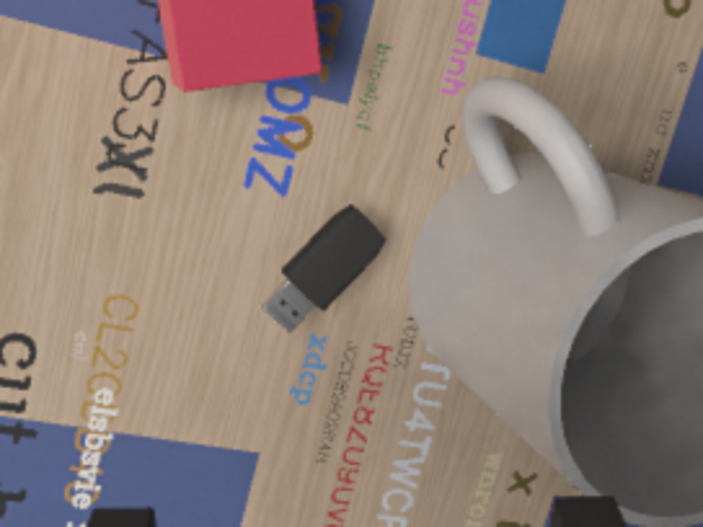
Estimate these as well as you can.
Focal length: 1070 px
How far back from the lens is the spot at (27, 437)?

32.1 centimeters

Please report the distance between the lens and the plug seen at (324, 267).

32.3 centimeters

Guess how far the spot at (435, 133) is from the lens.

33.3 centimeters

What depth does the camera see the spot at (376, 350) at?

34.4 centimeters

nearer the camera? the spot at (536, 282) or the mug seen at (660, 344)

the spot at (536, 282)

